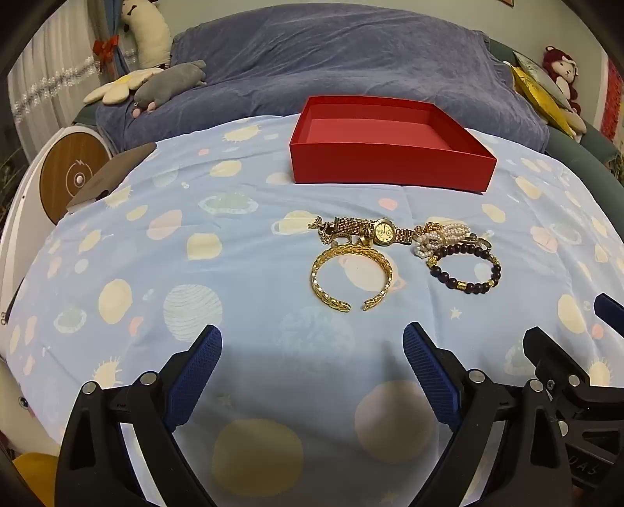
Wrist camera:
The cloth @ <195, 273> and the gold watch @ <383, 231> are sixteen centimetres apart.
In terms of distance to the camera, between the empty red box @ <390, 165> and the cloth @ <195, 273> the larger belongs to the empty red box.
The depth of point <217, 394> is twelve centimetres.
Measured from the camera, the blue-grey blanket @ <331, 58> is eighty-seven centimetres away.
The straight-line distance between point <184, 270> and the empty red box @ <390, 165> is twenty-three centimetres.
